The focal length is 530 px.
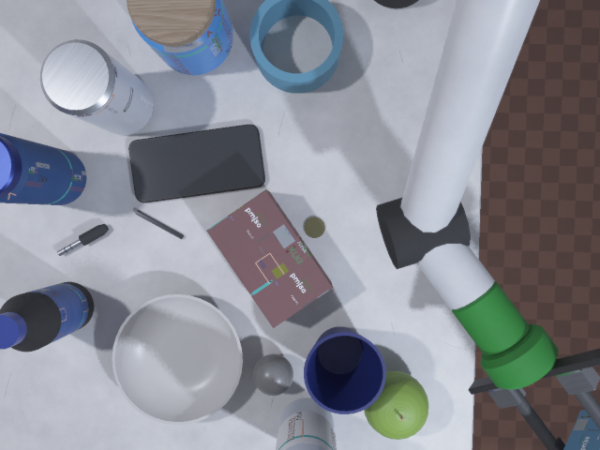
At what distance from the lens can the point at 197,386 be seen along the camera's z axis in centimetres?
57.5

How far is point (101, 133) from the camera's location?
1.895 ft

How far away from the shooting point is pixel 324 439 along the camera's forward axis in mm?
484

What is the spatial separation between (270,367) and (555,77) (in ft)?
3.581

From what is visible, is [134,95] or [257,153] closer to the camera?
[134,95]

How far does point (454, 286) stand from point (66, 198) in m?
0.397

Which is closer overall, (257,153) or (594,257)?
(257,153)

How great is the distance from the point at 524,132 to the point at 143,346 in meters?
1.056

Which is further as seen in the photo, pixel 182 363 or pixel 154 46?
pixel 182 363

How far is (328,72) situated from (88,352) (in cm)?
40.0

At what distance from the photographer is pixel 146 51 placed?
57.5cm

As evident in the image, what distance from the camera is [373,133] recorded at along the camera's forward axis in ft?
1.877

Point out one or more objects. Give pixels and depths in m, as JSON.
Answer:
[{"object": "cup", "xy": [344, 371], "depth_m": 0.573}, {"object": "plug", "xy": [85, 238], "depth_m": 0.567}, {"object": "phone", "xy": [197, 163], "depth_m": 0.568}]

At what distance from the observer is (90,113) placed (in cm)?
46.1

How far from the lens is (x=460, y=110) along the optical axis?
12.90 inches

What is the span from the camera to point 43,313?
19.06 inches

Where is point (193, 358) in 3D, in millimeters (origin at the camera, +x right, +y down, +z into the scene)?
(-117, 146, 576)

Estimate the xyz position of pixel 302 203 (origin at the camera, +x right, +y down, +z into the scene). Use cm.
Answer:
(0.3, -2.3, 57.5)
